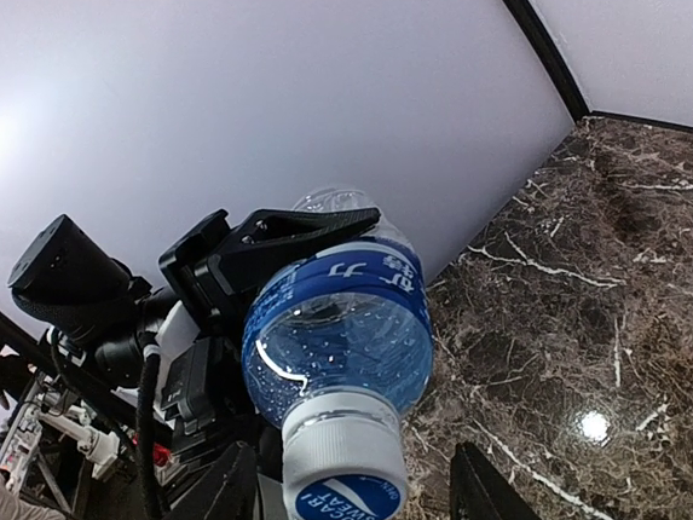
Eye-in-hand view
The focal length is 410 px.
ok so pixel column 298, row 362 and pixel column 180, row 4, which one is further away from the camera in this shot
pixel column 180, row 4
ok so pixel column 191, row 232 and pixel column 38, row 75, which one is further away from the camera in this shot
pixel column 38, row 75
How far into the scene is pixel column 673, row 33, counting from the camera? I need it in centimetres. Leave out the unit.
37.8
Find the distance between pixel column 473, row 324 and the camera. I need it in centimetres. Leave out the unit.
55.9
